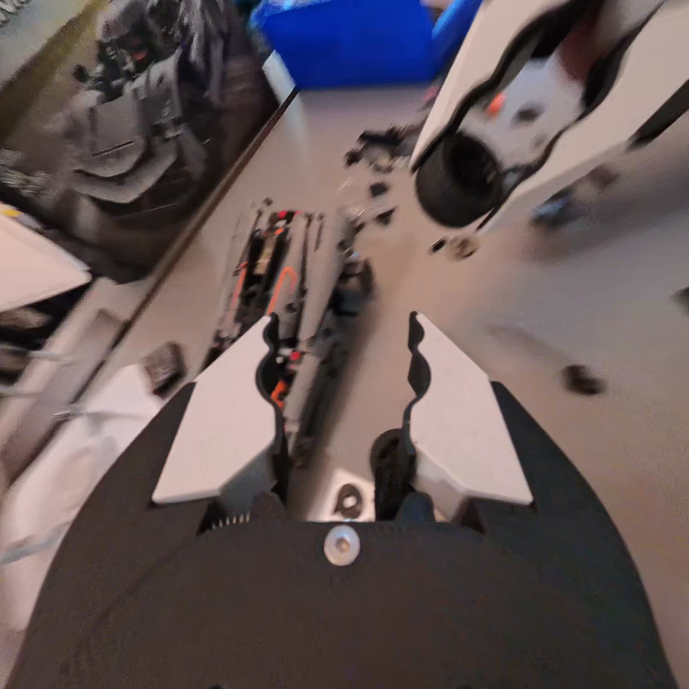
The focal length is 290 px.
Give me the range from the camera to the car seen at (283, 283). Tell me briefly.
Answer: Estimated at 215 millimeters.
Which is the more faraway one, pixel (501, 229) or the blue bin seen at (354, 41)? Tell me briefly.
Answer: The blue bin seen at (354, 41), by depth.
What's the z-distance of pixel (625, 389) from the camera? Tell me briefly.
Answer: Its depth is about 174 millimeters.
What depth would a depth sensor at the camera report for pixel (577, 395)? Tell me briefly.
Answer: It's about 181 millimeters away.
For my depth test, please say which of pixel (532, 105) and pixel (293, 23) is the farther object. Tell me briefly.
Answer: Pixel (293, 23) sits farther back.
From this vantage point, how far off is pixel (181, 157)? Tell me briefly.
Answer: Somewhere near 414 millimeters.
